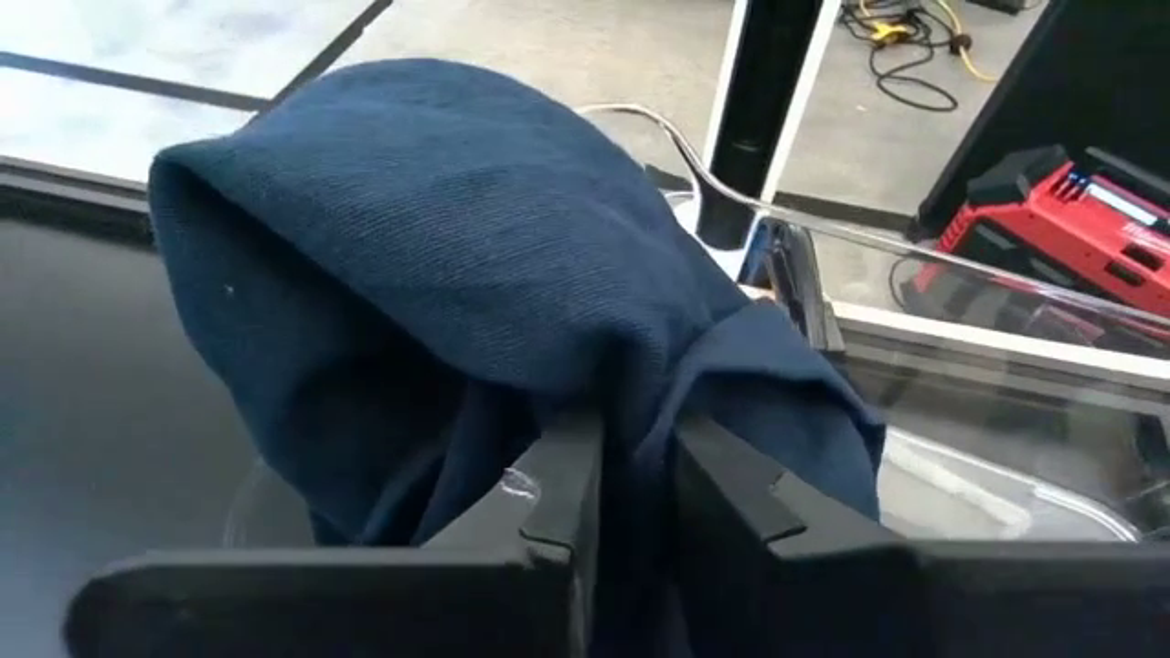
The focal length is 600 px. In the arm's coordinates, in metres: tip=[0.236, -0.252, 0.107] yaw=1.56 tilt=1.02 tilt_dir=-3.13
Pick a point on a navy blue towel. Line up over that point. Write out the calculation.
Navy blue towel: pixel (478, 238)
Where the gripper would land: (639, 424)
Offset right in the image ≈ -0.026 m
Offset up in the image ≈ 0.013 m
Image right, in the arm's axes = (cos(yaw), sin(yaw)) = (cos(1.56), sin(1.56)) = (0.011, 1.000)
Image up, in the arm's axes = (-sin(yaw), cos(yaw)) = (-1.000, 0.011)
Move = offset right * image right + offset up * image up = -0.026 * (0.011, 1.000) + 0.013 * (-1.000, 0.011) = (-0.013, -0.026) m
Target = tip + move = (0.236, -0.252) + (-0.013, -0.026) = (0.223, -0.278) m
Length of the move = sqrt((-0.013)^2 + (-0.026)^2) = 0.029 m
Lined up already (within 0.02 m)? 0.029 >= 0.02, so no
